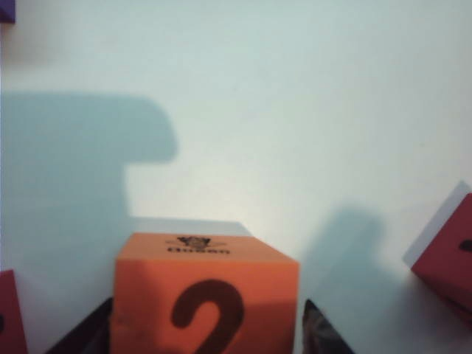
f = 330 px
(1) As a shutter curtain closes across the frame starting from the left, which is hidden last, the orange block @ (194, 294) or the red block @ (443, 265)? Return JSON.
Solution: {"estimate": "the red block"}
(2) Would pushing the purple block @ (5, 18) toward the orange block @ (194, 294) send it rightward in this image? Return JSON.
Solution: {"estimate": "yes"}
(3) Pulling a string tight with the purple block @ (5, 18) as the anchor and the red block @ (443, 265) as the far end, which way does it stretch in the image, left or right? Return JSON.
Solution: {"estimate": "right"}
